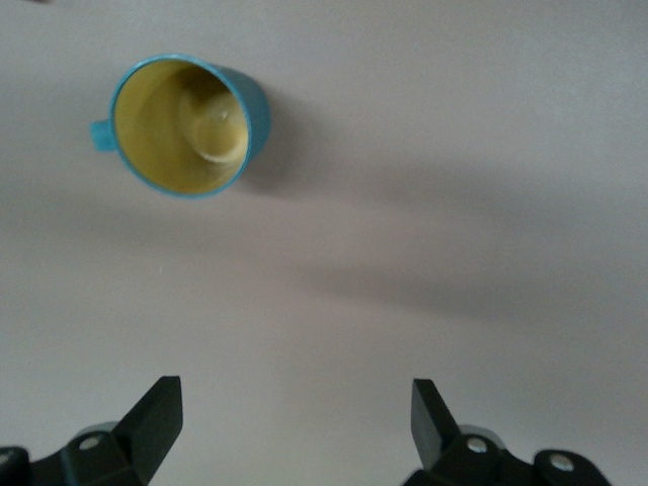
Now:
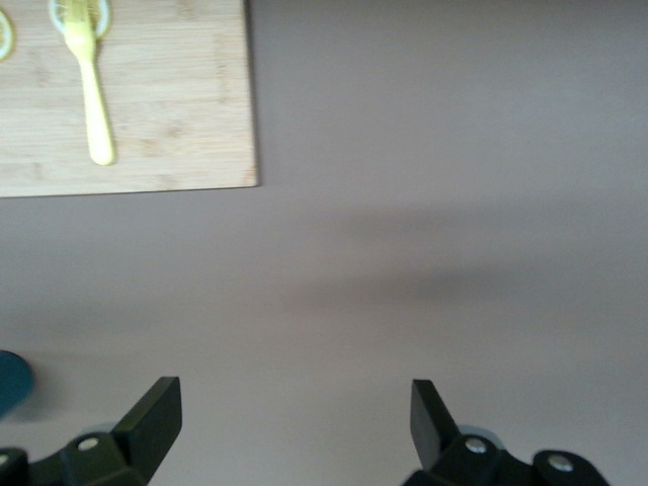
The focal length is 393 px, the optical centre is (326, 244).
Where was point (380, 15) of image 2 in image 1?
out of view
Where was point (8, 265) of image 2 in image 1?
out of view
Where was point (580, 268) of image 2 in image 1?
[478, 246]
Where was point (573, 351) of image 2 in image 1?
[440, 345]
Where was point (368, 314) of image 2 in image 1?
[185, 232]
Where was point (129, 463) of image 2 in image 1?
on the gripper
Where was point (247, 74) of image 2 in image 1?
out of view
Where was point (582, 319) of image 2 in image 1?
[462, 310]
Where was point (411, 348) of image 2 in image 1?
[237, 290]
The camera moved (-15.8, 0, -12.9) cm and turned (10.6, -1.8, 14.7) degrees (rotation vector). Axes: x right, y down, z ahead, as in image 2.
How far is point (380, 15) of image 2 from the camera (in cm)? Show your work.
Match in image 1: out of view, so can't triangulate
Depth ~ 41.5 cm
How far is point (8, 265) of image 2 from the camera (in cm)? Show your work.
Match in image 1: out of view, so can't triangulate
Depth ~ 46.0 cm
